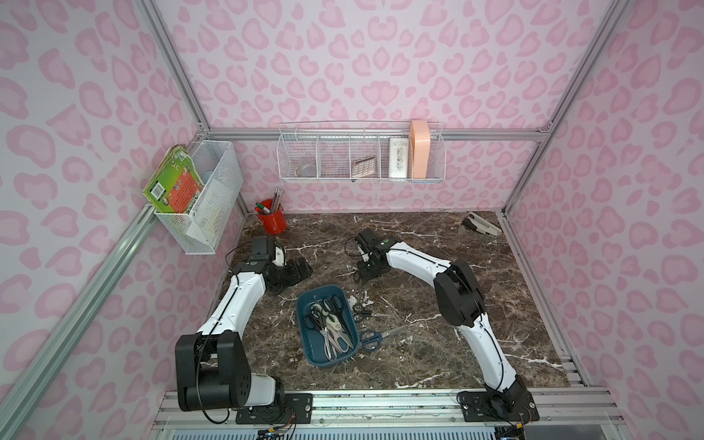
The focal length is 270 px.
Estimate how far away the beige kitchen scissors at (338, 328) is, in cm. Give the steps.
Endpoints: (322, 309), (354, 348)
Physical size: about 15.8 cm
Apparent size = sqrt((354 - 322)^2 + (348 - 309)^2) = 50 px
Depth = focal length * physical size / apparent size = 270 * 15.8 / 50 = 85.3 cm
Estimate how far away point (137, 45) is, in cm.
69.5
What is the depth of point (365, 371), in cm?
81.4
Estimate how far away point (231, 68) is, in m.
0.830
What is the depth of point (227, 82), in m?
0.858
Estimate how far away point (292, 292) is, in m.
0.984
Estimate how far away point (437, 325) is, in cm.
90.2
